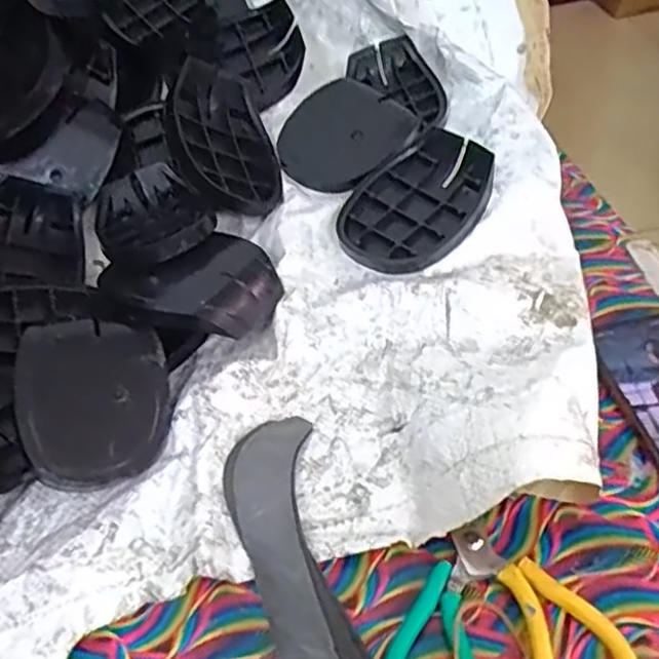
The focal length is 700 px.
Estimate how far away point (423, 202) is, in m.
0.529
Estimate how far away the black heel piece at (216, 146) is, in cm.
55.8
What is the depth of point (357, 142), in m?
0.568
